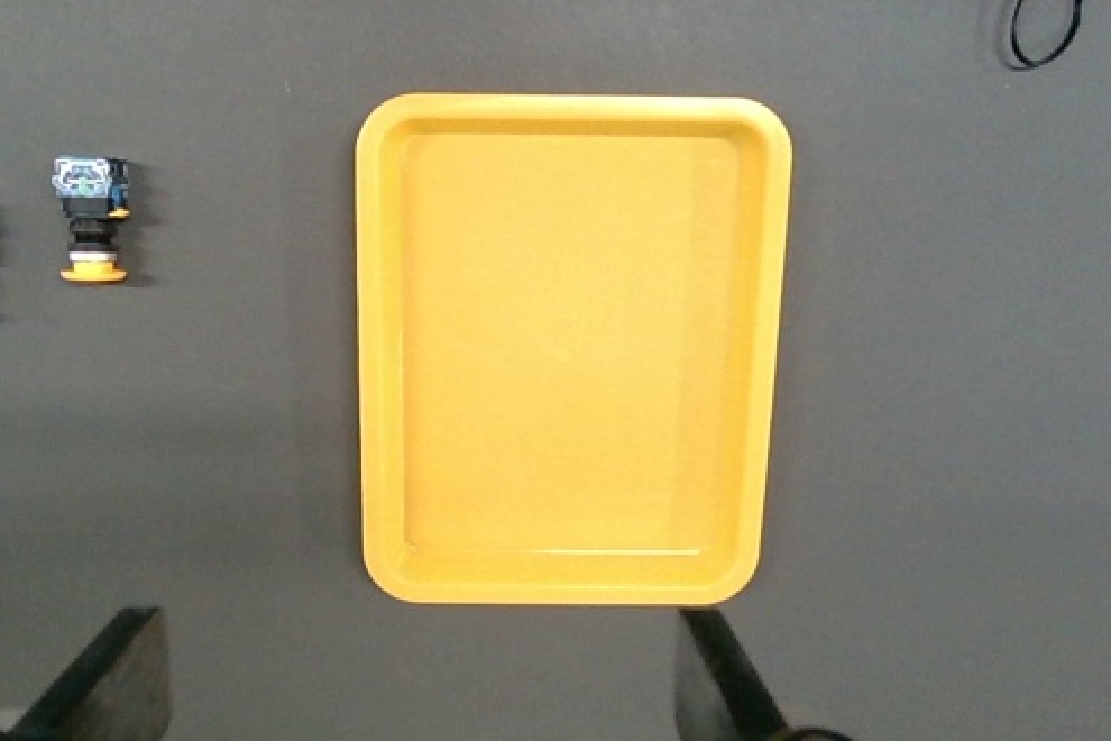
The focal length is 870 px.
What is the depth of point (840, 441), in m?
0.593
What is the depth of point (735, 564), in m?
0.589
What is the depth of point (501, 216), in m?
0.562
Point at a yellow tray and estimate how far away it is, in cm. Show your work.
Location: (573, 257)
Edge pixels: (567, 603), (574, 98)
Size in pixels = √((574 − 567)² + (603 − 98)²) = 505 px
Actual size ≈ 33.3 cm
Depth = focal length × actual size / size in pixels = 870 × 33.3 / 505 = 57.4 cm
